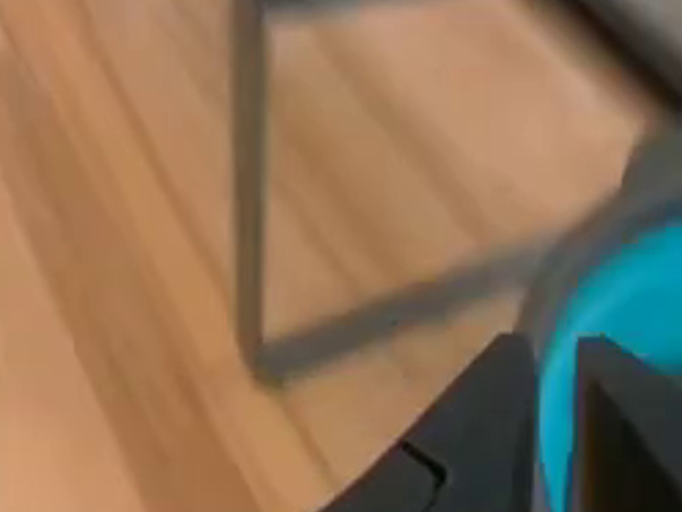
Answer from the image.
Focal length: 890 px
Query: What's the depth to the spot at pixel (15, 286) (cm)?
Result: 30.8
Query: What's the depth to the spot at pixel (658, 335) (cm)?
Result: 27.1
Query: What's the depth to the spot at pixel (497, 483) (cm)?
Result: 6.8
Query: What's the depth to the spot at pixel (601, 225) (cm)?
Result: 23.5
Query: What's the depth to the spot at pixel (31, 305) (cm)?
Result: 30.4
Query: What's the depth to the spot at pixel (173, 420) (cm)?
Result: 28.3
